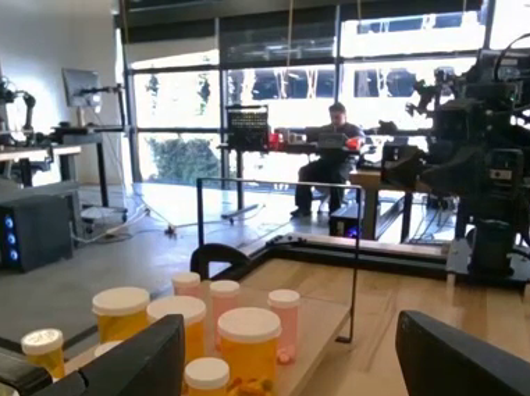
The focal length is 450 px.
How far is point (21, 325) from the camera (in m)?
2.413
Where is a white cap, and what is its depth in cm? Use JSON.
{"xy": [249, 325], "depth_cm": 32.5}
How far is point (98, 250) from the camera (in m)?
3.653
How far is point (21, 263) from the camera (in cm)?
315.4
